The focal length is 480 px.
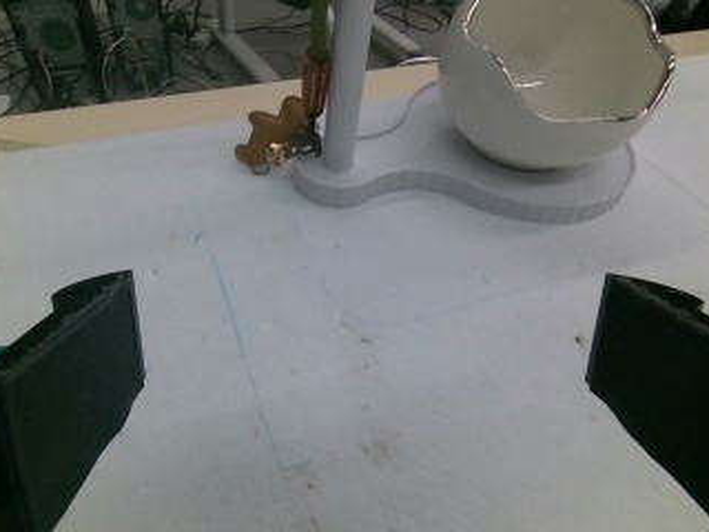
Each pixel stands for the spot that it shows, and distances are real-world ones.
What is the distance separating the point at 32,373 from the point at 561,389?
237mm

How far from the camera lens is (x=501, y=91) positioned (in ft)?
0.91

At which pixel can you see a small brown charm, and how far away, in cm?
(269, 138), 31.3 cm

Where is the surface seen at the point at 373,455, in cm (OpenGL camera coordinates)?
(0.8, -8.2, -20.9)

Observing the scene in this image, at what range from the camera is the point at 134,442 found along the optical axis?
19.8cm

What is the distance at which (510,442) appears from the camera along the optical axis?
0.22 m

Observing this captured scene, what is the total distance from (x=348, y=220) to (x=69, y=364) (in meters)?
0.24

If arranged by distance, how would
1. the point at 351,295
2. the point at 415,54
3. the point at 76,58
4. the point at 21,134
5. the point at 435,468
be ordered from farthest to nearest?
1. the point at 415,54
2. the point at 76,58
3. the point at 21,134
4. the point at 351,295
5. the point at 435,468

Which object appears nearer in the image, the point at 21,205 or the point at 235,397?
the point at 235,397

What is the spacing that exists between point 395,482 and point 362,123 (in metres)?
0.25

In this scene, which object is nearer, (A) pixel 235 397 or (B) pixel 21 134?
(A) pixel 235 397

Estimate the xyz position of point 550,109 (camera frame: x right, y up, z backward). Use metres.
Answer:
(0.139, 0.111, -0.353)

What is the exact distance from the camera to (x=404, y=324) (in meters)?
0.26

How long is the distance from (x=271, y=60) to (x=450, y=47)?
62.21 inches

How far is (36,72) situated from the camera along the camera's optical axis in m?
1.22

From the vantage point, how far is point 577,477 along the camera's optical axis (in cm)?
21.5

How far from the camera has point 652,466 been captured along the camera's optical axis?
0.22m

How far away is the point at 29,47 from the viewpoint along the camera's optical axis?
1.19 meters
